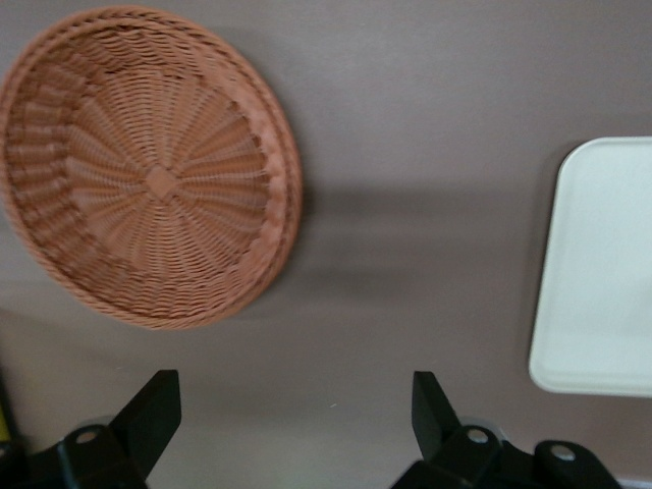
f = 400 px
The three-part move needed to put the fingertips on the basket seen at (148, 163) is 16.9 centimetres to the left, 9.9 centimetres up and 25.5 centimetres forward.
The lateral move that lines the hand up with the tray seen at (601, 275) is 28.6 centimetres to the right.
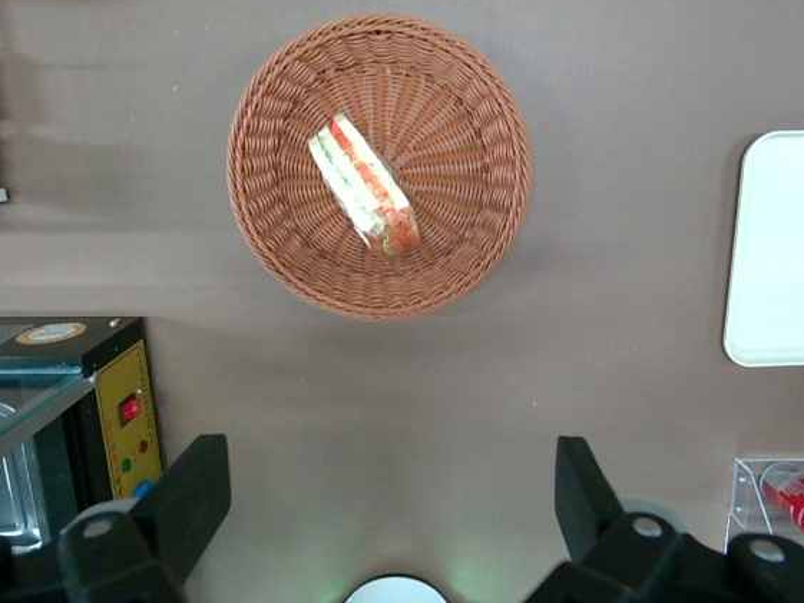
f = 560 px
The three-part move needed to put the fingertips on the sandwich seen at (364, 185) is 5.1 centimetres to the left, 6.8 centimetres up and 34.5 centimetres forward.
